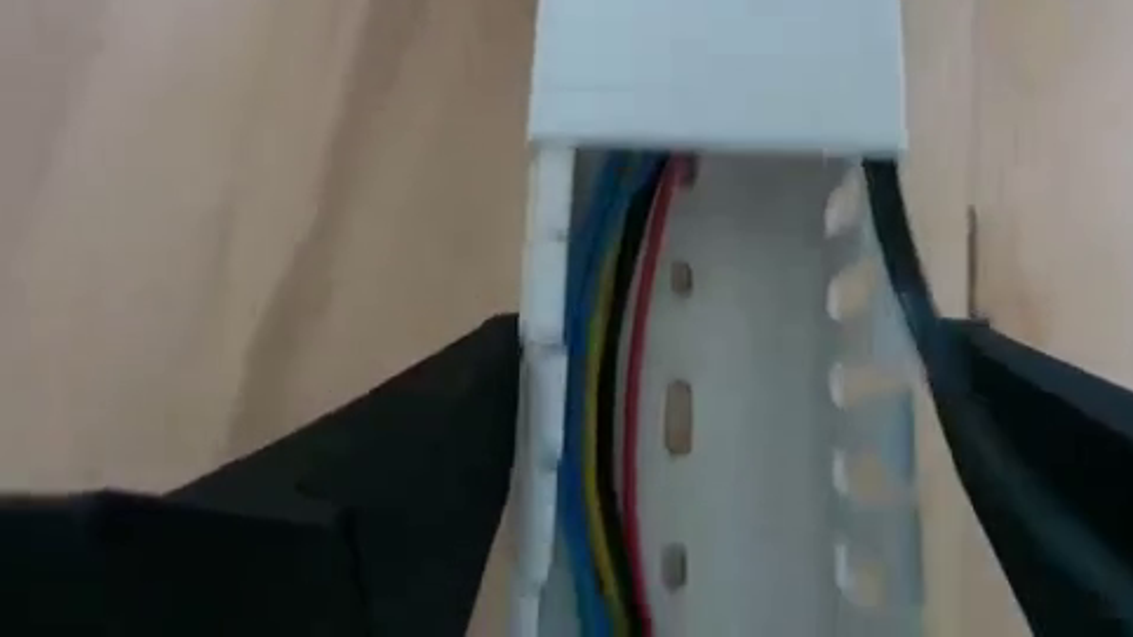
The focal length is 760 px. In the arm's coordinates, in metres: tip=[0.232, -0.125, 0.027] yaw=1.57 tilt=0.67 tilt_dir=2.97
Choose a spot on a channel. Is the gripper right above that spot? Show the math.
Channel: at (701, 426)
Going straight down, the gripper lands at: (678, 375)
Offset right in the image ~ 0.004 m
Offset up in the image ~ -0.009 m
Image right, in the arm's axes = (cos(yaw), sin(yaw)) = (cos(1.57), sin(1.57)) = (0.001, 1.000)
Image up, in the arm's axes = (-sin(yaw), cos(yaw)) = (-1.000, 0.001)
Move = offset right * image right + offset up * image up = 0.004 * (0.001, 1.000) + (-0.009) * (-1.000, 0.001) = (0.009, 0.004) m
New position = tip + move = (0.232, -0.125) + (0.009, 0.004) = (0.241, -0.121) m
Distance to move = sqrt(0.009**2 + 0.004**2) = 0.010 m
Lined up (within 0.02 m)? 0.010 < 0.02, so yes
